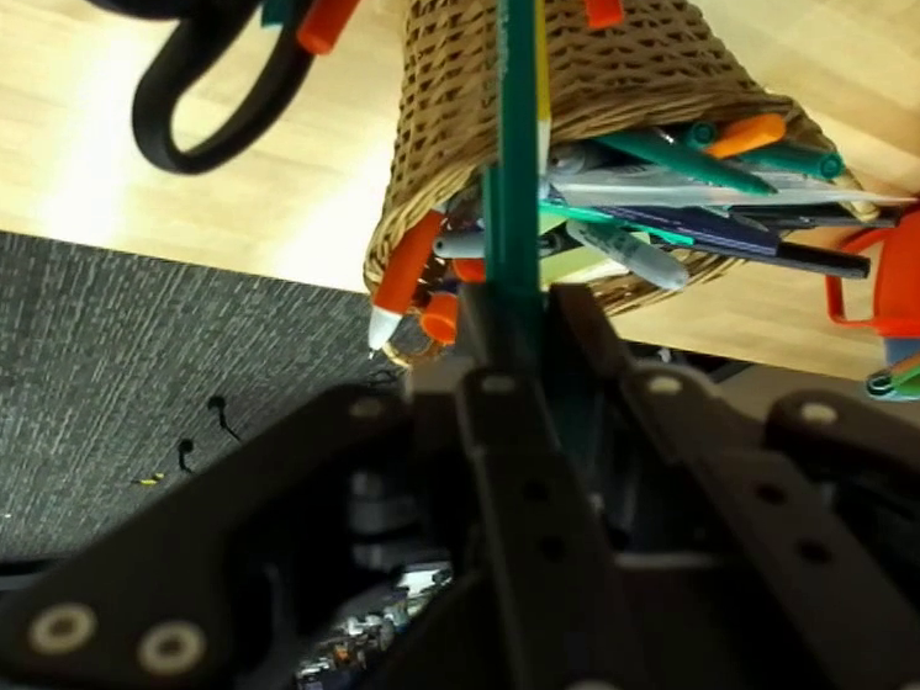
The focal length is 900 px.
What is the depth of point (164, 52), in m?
0.174
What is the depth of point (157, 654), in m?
0.083
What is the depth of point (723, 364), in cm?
187.5
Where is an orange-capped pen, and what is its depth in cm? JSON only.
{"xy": [754, 132], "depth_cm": 26.2}
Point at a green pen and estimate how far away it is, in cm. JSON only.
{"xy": [649, 144], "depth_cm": 27.3}
